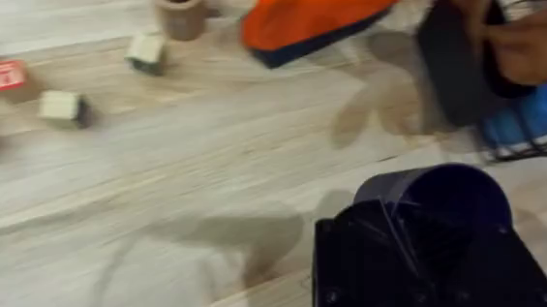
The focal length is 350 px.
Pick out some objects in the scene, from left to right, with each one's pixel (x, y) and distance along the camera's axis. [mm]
- white toy block: [62, 108]; 353 mm
- white toy block: [145, 53]; 384 mm

